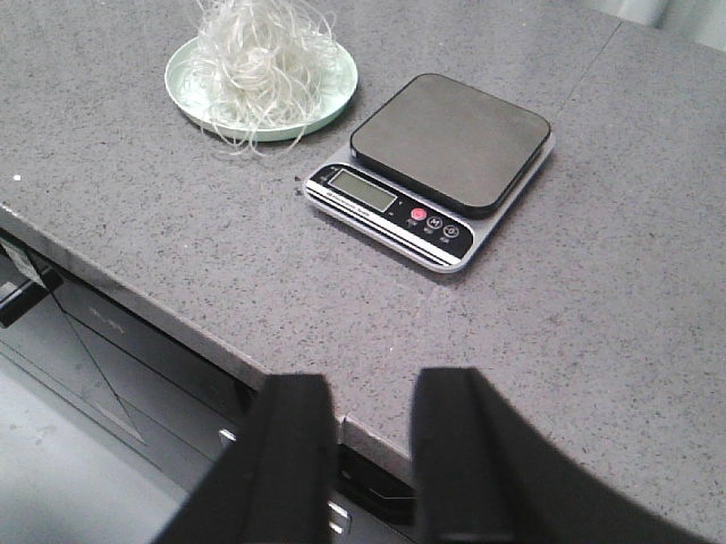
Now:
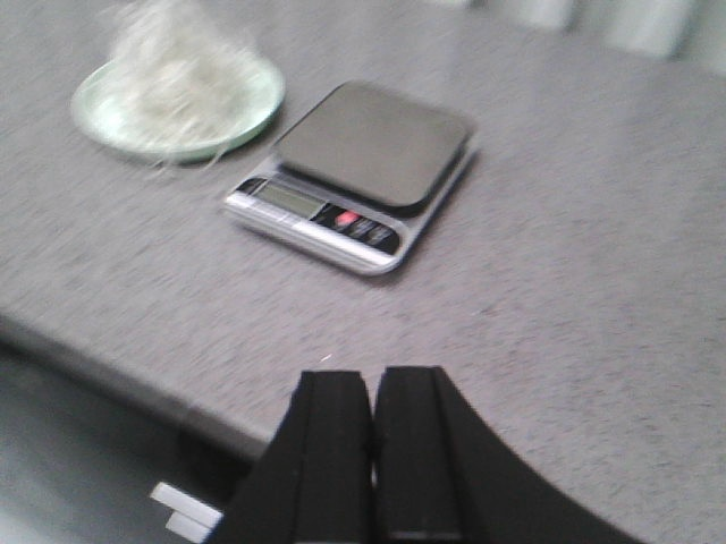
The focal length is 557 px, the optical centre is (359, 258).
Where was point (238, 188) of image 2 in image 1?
[317, 173]
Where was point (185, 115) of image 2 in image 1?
[266, 98]
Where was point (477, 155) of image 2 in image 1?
[552, 156]
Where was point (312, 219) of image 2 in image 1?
[386, 210]
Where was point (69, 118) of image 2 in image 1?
[159, 89]
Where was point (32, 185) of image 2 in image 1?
[124, 154]
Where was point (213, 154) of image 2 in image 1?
[292, 138]
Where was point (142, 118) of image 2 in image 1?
[227, 98]
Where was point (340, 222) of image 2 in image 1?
[414, 216]
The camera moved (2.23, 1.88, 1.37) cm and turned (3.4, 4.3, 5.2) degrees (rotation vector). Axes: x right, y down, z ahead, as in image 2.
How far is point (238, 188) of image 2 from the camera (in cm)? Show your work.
Match in image 1: (317, 173)
Lens distortion: small
Corrected for the turn = (317, 173) rotated by (-3.4, -4.3, -5.2) degrees = (269, 212)
Parallax in x = 269 - 238 = 31 px
Pixels from centre = 269 - 359 = -90 px
Depth = (focal length * move right - pixels from centre * move ahead) / parallax = (557 * 2.23 - (-90) * 1.37) / 31 = (1242.11 - (-123.3)) / 31 = 1365.41 / 31 = 44.0 cm
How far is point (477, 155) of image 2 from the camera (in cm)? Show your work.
Match in image 1: (552, 156)
Lens distortion: small
Corrected for the turn = (552, 156) rotated by (-3.4, -4.3, -5.2) degrees = (497, 177)
Parallax in y = 177 - 155 = 22 px
Pixels from centre = 177 - 258 = -81 px
Depth = (focal length * move down - pixels from centre * move ahead) / parallax = (557 * 1.88 - (-81) * 1.37) / 22 = (1047.16 - (-110.97)) / 22 = 1158.13 / 22 = 52.6 cm
